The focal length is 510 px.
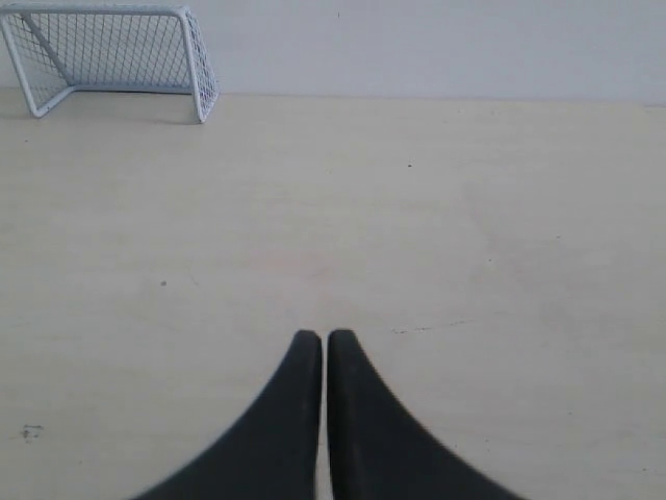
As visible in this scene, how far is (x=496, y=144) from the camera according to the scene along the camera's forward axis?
0.555 meters

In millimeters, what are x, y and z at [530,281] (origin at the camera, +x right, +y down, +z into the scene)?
(149, 40, 386)

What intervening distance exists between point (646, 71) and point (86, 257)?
2.084ft

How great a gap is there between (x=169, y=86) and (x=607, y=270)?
53.2 centimetres

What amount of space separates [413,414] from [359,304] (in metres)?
0.090

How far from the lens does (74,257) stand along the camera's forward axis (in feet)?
1.328

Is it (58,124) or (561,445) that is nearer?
(561,445)

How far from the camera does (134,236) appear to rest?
42.5 cm

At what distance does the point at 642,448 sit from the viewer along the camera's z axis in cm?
28.2

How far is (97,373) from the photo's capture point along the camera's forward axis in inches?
12.57

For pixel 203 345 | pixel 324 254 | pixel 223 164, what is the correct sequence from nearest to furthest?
pixel 203 345, pixel 324 254, pixel 223 164

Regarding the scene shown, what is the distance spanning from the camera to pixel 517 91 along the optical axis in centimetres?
63.5

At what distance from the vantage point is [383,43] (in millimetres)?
606

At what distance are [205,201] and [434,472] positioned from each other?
0.425m

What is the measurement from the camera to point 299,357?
99 mm

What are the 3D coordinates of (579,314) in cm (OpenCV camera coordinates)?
(17.3, 6.0, 36.1)

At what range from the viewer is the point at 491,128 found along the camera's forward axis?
0.586 meters

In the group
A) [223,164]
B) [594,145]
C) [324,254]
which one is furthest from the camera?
[594,145]

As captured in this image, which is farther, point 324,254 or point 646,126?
point 646,126

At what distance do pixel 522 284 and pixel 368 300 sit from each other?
0.117 metres

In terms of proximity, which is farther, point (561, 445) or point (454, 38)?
point (454, 38)

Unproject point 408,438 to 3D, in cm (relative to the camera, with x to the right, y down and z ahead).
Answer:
(1.1, 3.0, 7.3)

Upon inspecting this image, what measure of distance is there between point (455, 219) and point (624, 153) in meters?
0.231
